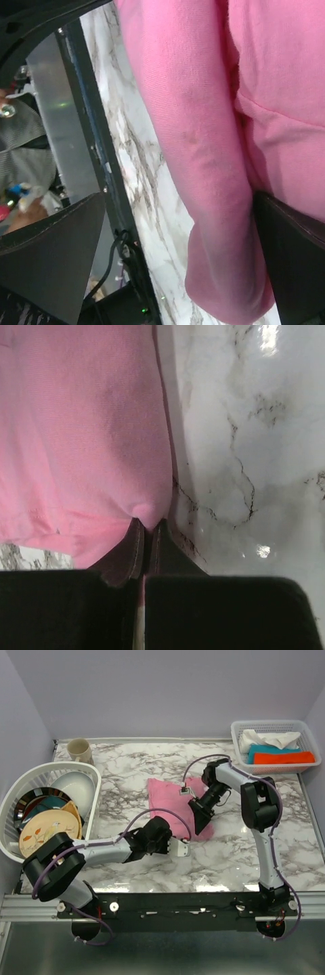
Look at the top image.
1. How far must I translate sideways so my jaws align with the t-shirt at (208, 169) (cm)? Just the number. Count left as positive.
-1.5
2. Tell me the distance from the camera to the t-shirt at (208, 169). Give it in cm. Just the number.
12.7
